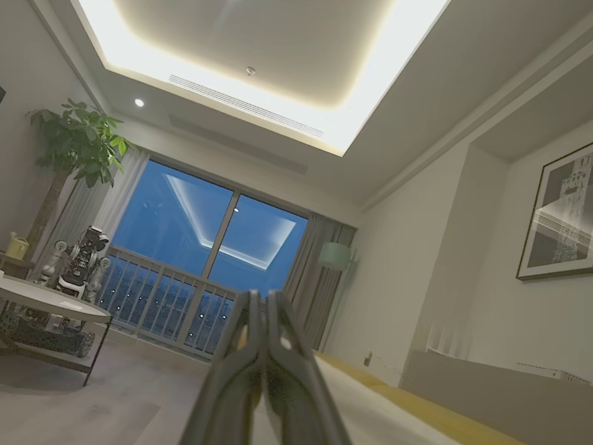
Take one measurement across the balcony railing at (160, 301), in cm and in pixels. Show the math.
Actual size ≈ 70.2 cm
Endpoints: (147, 337), (173, 267)
Size in the image = √((173 − 147)² + (337 − 267)²) = 75 px
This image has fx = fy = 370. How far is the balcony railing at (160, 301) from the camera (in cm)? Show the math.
Distance from the camera = focal length × actual size ÷ size in the image = 370 × 70.2 ÷ 75 = 346.3 cm
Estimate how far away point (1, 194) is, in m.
2.615
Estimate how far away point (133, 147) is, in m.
3.757
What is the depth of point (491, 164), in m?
2.178
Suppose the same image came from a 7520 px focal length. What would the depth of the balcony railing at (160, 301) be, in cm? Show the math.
Distance from the camera = focal length × actual size ÷ size in the image = 7520 × 70.2 ÷ 75 = 7038.7 cm
